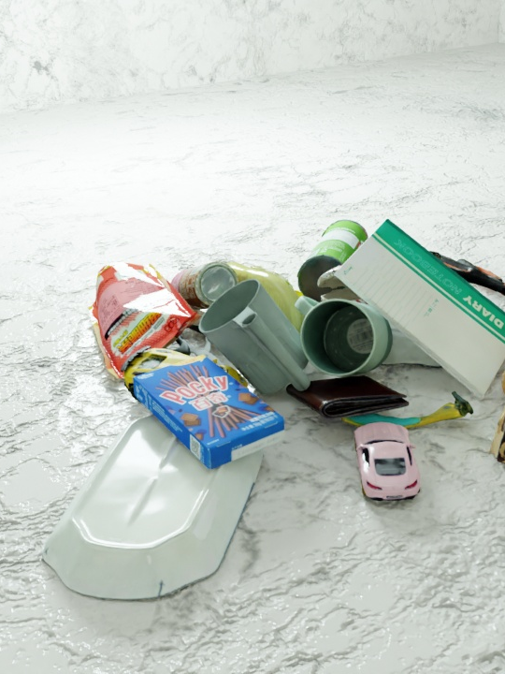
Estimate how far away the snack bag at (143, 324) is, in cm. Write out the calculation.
Opposite edges: (106, 368), (183, 299)
True span: about 13.2 cm
Apparent span = sqrt((183 - 106)^2 + (368 - 299)^2) = 103 px
Focal length: about 860 px
Depth = focal length * true span / apparent span = 860 * 13.2 / 103 = 110.2 cm
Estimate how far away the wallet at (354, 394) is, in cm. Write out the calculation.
Opposite edges: (286, 388), (408, 403)
True span: about 13.0 cm
Apparent span = sqrt((408 - 286)^2 + (403 - 388)^2) = 123 px
Depth = focal length * true span / apparent span = 860 * 13.0 / 123 = 90.9 cm
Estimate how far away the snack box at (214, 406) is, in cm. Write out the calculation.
Opposite edges: (137, 358), (241, 457)
True span: about 14.1 cm
Apparent span = sqrt((241 - 137)^2 + (457 - 358)^2) = 144 px
Depth = focal length * true span / apparent span = 860 * 14.1 / 144 = 84.2 cm
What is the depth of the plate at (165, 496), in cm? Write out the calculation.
Opposite edges: (153, 416), (79, 594)
True span: about 17.7 cm
Apparent span = sqrt((153 - 79)^2 + (594 - 416)^2) = 193 px
Depth = focal length * true span / apparent span = 860 * 17.7 / 193 = 78.9 cm
